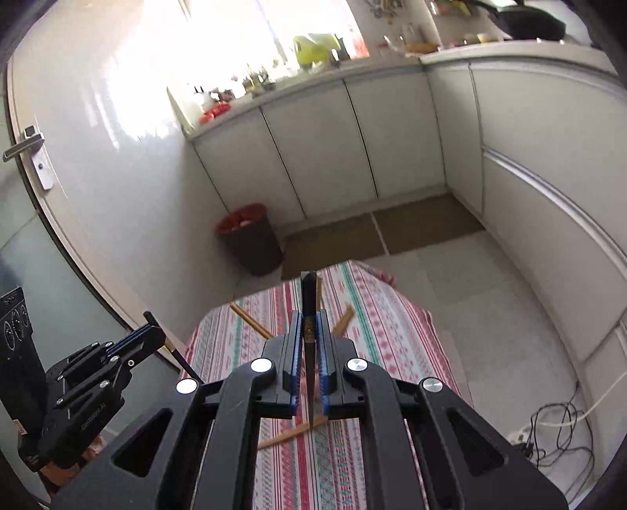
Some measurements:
Prompt: depth of the point at (165, 218)
1. 8.6 cm
2. 18.0 cm
3. 78.8 cm
4. 37.6 cm
Response: 3

Prompt: Report the depth value at the point at (190, 197).
1. 96.1 cm
2. 159.3 cm
Response: 1

Prompt: Nearer to camera: the point at (287, 259), or the point at (466, 352)?
1. the point at (466, 352)
2. the point at (287, 259)
Response: 1

